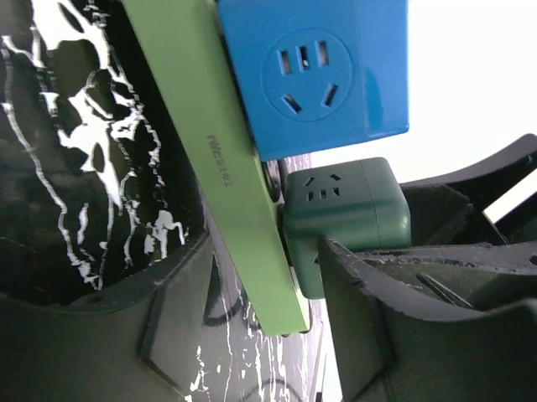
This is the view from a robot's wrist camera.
Input: A curtain drawn sideways across the camera's view hides the green socket strip sooner than the blue socket block near (320, 64). Was it drawn from the right or left?
Output: left
Input: Suppose something hits the green socket strip on the side opposite the blue socket block near (320, 64). Does the green socket strip move left or right in the image?
Output: right
